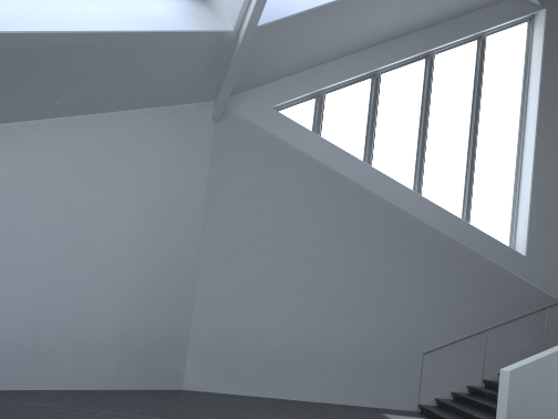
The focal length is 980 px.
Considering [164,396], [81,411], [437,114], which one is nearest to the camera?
[81,411]

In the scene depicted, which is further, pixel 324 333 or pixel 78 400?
pixel 324 333

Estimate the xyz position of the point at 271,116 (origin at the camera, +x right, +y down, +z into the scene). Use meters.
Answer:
(-0.16, -1.98, 20.98)

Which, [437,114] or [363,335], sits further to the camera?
[437,114]

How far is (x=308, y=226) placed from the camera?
69.1 ft

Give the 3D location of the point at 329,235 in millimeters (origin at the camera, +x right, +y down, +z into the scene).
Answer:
(1081, 560, 21184)

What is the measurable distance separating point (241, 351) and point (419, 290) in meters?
4.24

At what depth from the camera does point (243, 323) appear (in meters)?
20.4

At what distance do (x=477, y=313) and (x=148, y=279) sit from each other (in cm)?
774

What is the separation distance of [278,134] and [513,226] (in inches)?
246

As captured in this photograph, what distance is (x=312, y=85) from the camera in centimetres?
2132

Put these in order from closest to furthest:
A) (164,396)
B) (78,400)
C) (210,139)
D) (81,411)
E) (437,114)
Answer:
(81,411) → (78,400) → (164,396) → (210,139) → (437,114)

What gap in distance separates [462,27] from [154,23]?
8.50m

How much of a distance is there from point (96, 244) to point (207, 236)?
3.37m

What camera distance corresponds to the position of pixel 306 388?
817 inches

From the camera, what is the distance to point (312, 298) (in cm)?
2096

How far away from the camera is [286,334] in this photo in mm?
20725

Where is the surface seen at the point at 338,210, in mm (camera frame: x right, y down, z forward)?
(1278, 12, 21290)

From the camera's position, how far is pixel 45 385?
16.5 meters

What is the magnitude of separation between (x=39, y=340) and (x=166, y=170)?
4503 mm

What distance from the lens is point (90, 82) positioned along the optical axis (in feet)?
54.5

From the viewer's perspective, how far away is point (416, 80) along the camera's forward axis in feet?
74.7

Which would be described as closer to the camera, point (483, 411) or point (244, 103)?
point (483, 411)
